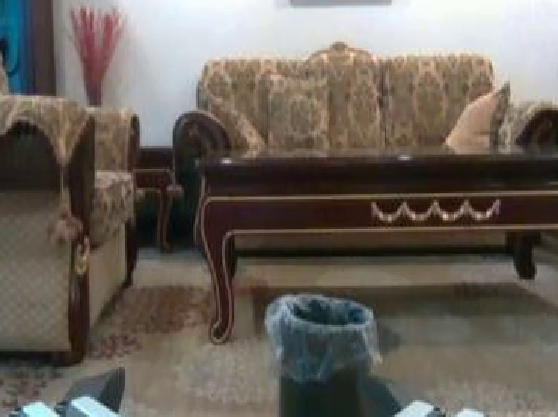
How far is the surface at x=320, y=368 from me, looking through this camera?
Answer: 1.07 meters
Distance of the surface at x=305, y=97 from the lens?
Answer: 3.28 meters
What depth does the camera see the surface at x=475, y=280 at?
Answer: 2.49 meters
How far from the surface at x=174, y=0 is the surface at x=545, y=259?
Answer: 2.70 meters
The surface at x=545, y=259: less than 2 meters from camera? Return a boolean.
Answer: False
Which is closest to the camera between the surface at x=174, y=0 and the surface at x=86, y=196?
Answer: The surface at x=86, y=196
How far is the surface at x=267, y=188 from where the picture was taken?
Answer: 1.72 meters
